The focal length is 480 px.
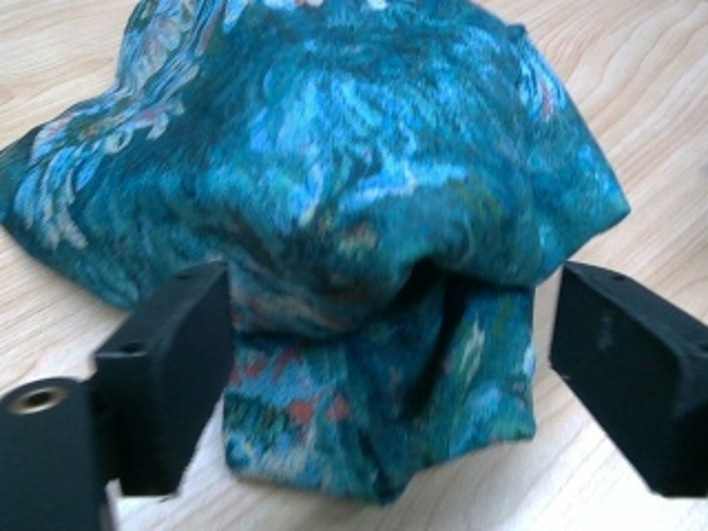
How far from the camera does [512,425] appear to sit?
4.69 inches

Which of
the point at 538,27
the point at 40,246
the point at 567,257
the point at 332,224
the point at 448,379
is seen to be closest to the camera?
the point at 332,224

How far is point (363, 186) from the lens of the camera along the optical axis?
0.09 metres

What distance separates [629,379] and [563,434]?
94 millimetres

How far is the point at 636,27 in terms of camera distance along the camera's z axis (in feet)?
1.03

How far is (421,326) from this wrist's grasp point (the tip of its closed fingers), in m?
0.03

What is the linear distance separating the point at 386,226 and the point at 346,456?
0.231 ft

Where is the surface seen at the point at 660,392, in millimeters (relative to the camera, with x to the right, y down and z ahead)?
(45, 19, 71)

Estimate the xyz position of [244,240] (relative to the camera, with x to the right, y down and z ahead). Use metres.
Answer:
(-0.021, -0.005, 0.090)

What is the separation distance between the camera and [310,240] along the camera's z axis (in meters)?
0.09

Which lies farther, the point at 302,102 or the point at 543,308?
the point at 543,308

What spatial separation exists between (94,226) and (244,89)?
6.2 centimetres

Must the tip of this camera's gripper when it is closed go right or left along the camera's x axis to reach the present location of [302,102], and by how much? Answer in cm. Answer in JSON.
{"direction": "left", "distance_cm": 1.9}

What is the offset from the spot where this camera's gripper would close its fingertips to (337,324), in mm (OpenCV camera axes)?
(-12, 8, 14)

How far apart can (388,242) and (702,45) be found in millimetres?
333

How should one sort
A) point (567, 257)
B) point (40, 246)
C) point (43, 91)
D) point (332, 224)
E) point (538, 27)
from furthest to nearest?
1. point (538, 27)
2. point (43, 91)
3. point (40, 246)
4. point (567, 257)
5. point (332, 224)

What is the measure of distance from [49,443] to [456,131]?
9.2 centimetres

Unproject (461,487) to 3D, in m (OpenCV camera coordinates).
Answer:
(0.033, 0.069, 0.148)

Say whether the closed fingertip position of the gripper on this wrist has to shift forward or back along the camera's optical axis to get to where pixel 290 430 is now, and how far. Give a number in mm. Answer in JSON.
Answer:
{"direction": "forward", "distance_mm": 23}

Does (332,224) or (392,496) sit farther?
(392,496)

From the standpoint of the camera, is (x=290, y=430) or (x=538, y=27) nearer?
(x=290, y=430)

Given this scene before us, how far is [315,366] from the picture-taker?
144mm

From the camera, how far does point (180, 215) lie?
0.11 metres

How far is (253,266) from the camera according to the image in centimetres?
9.6

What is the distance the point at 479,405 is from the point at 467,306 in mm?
26

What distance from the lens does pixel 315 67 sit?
0.11m

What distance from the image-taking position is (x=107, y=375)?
0.07 m
